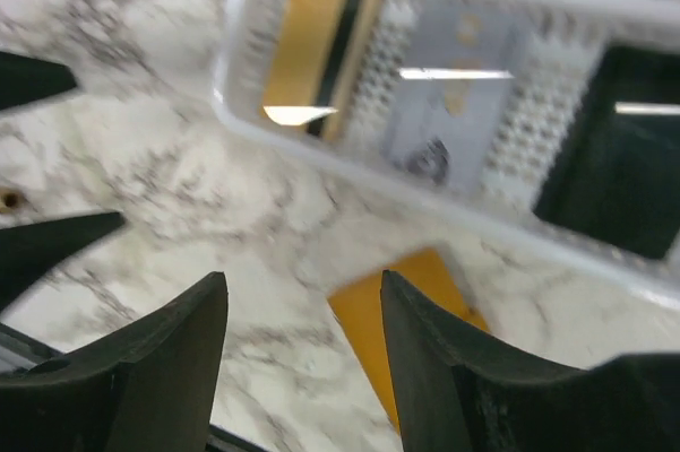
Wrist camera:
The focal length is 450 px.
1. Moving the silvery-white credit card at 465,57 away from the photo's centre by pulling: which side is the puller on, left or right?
right
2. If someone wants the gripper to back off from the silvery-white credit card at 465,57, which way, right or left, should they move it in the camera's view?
left
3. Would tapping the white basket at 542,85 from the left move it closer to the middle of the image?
no
